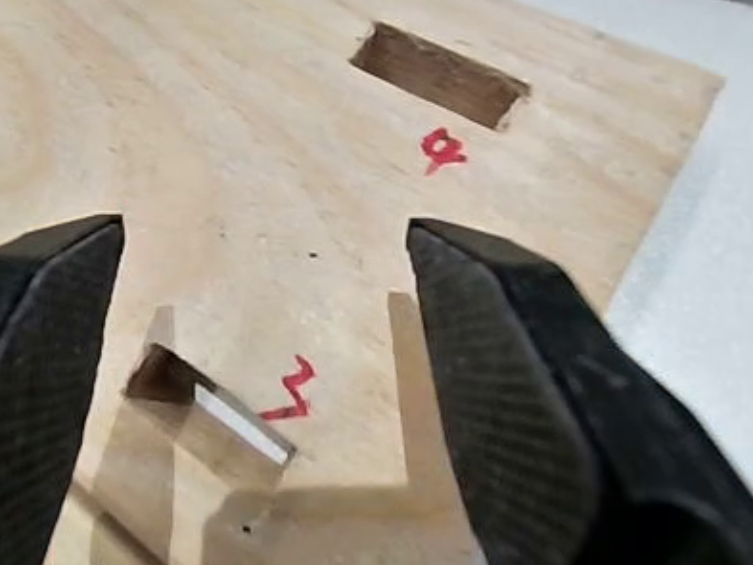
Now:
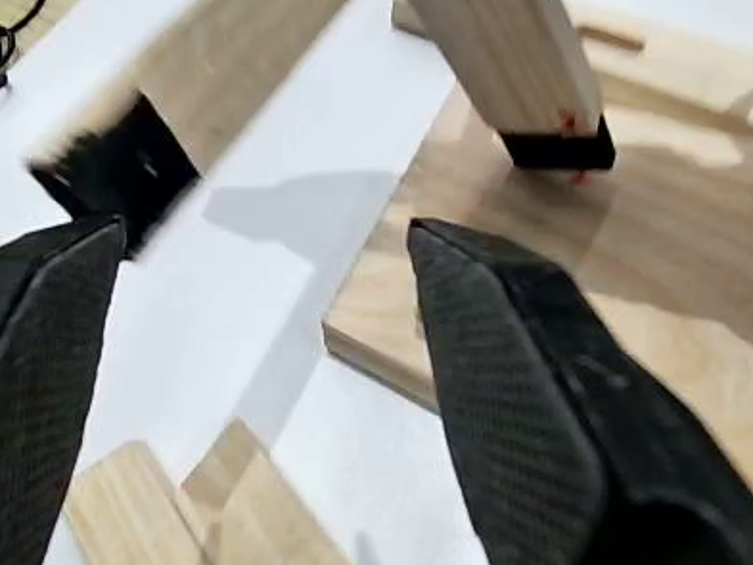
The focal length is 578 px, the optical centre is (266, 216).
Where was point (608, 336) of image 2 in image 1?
on the gripper
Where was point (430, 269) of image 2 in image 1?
on the gripper
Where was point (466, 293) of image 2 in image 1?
on the gripper
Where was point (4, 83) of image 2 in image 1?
out of view
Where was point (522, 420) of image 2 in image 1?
on the gripper
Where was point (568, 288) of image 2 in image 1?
on the gripper
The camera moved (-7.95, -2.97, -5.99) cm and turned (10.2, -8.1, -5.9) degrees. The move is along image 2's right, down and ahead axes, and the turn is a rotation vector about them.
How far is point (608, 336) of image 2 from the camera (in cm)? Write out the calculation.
In image 1: it moves with the camera, so can't triangulate
Depth by eye ≈ 6.3 cm
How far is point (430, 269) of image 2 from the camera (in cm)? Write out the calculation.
In image 1: it moves with the camera, so can't triangulate
Depth by eye ≈ 9.2 cm
